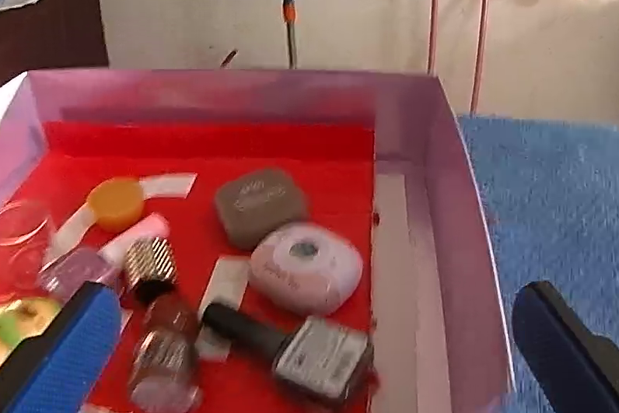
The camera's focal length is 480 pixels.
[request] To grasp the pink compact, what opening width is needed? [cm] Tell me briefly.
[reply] Edge to edge, the pink compact spans 5.0 centimetres.
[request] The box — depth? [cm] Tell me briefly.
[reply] The distance between the lens and the box is 20.9 centimetres.
